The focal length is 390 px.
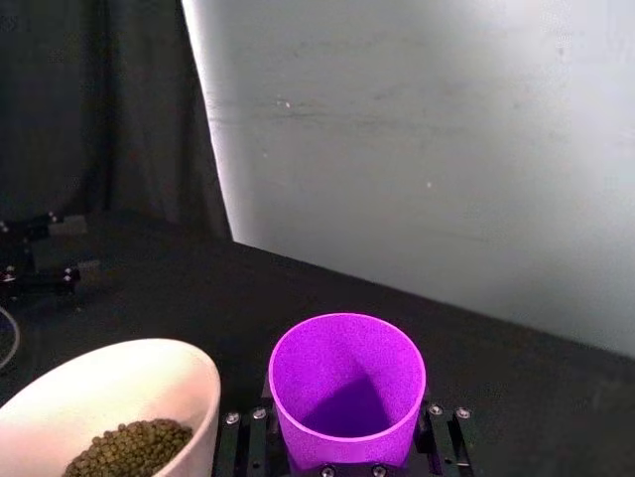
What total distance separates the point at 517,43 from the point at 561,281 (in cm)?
37.9

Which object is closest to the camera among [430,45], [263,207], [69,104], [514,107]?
[514,107]

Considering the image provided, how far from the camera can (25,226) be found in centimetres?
38.8

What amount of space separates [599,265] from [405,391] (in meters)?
0.600

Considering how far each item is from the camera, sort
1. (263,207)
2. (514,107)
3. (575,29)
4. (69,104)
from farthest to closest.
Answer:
(263,207) > (69,104) > (514,107) > (575,29)

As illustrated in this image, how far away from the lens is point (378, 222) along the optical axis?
2.653 feet

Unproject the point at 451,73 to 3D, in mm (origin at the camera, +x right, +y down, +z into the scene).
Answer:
(216, -265, 620)

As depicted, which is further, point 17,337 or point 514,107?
point 514,107

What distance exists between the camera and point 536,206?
0.618m

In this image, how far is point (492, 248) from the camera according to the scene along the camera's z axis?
68.6 cm

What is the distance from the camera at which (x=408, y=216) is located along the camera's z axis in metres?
0.762

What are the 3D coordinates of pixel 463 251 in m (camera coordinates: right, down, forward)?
(0.272, 0.024, 0.720)

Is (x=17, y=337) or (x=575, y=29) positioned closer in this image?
(x=17, y=337)

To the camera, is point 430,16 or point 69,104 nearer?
point 430,16

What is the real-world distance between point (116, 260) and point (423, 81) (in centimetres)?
57.6

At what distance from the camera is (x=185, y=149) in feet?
3.016

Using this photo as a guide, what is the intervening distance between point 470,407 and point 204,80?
0.931 metres

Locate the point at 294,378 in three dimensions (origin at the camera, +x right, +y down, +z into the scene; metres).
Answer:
(-0.009, 0.057, 0.159)

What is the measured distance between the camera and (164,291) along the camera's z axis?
0.508 meters

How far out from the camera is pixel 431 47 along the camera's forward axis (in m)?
0.625

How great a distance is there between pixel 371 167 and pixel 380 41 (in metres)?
0.224

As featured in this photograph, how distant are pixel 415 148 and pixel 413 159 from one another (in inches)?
0.80

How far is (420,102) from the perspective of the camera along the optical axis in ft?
2.191
